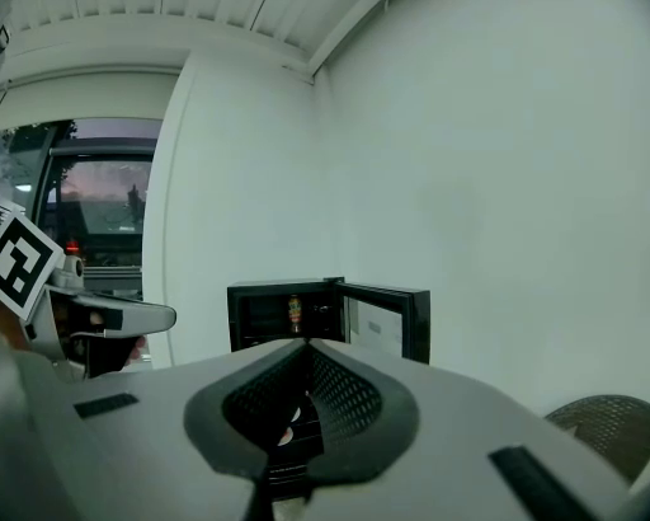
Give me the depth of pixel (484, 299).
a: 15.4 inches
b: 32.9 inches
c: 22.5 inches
c: 22.5 inches
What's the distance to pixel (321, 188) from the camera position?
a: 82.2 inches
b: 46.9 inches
b: 46.9 inches
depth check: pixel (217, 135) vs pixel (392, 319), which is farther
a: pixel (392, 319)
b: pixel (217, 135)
b: pixel (217, 135)
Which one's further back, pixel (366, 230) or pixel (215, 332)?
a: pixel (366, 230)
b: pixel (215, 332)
a: pixel (366, 230)
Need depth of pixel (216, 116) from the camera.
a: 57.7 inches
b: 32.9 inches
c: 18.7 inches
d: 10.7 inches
b: 32.9 inches
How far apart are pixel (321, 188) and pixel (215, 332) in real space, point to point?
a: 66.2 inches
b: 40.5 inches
b: 40.5 inches
